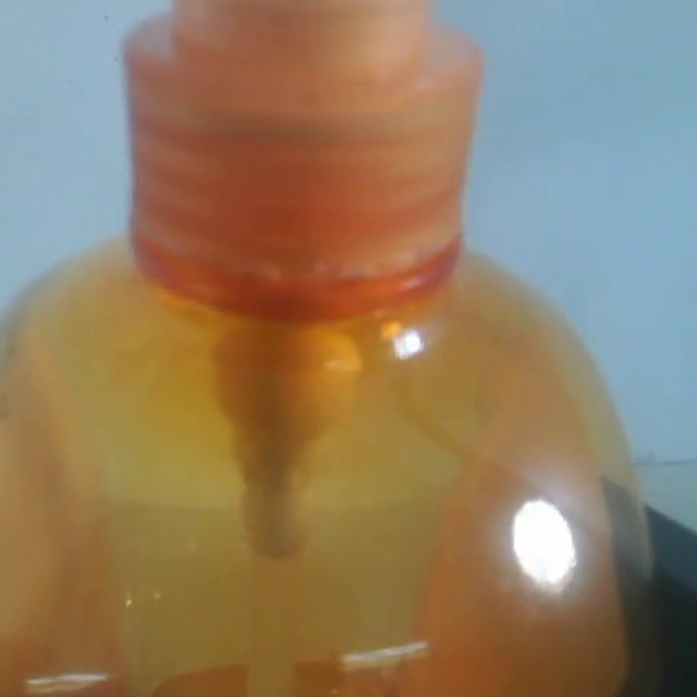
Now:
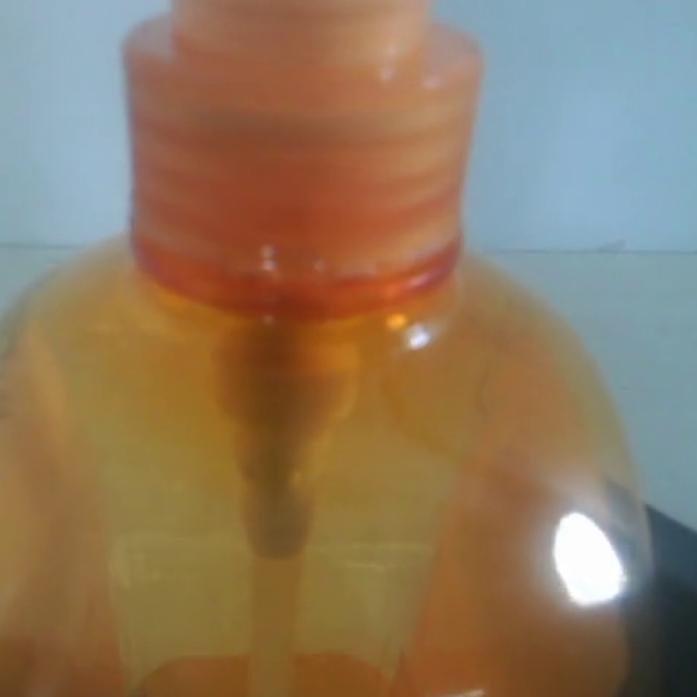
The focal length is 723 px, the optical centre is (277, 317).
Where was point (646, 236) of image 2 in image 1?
[668, 451]
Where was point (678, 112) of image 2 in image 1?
[659, 340]
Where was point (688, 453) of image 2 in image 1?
out of view
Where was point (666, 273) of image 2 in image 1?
out of view
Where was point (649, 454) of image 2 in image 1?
out of view
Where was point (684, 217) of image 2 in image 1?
out of view
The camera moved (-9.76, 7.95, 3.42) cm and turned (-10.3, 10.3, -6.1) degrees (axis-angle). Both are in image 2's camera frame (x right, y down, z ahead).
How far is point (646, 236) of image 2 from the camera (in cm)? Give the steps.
Same point in image 1: (668, 451)
Lens distortion: small
Corrected for the turn = (668, 451) rotated by (10.3, -10.3, 6.1) degrees = (500, 345)
Disparity in x = 500 - 646 = -146 px
Pixels from centre = 500 - 277 = 223 px
Depth = (focal length * move right - pixels from centre * move ahead) / disparity = (723 * (-9.76) - 223 * 3.42) / (-146) = (-7056.48 - 762.66) / (-146) = -7819.14 / (-146) = 53.6 cm
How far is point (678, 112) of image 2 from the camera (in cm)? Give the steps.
Same point in image 1: (659, 340)
Lens distortion: small
Corrected for the turn = (659, 340) rotated by (10.3, -10.3, 6.1) degrees = (510, 244)
Disparity in x = 510 - 678 = -168 px
Pixels from centre = 510 - 277 = 233 px
Depth = (focal length * move right - pixels from centre * move ahead) / disparity = (723 * (-9.76) - 233 * 3.42) / (-168) = (-7056.48 - 796.86) / (-168) = -7853.34 / (-168) = 46.7 cm
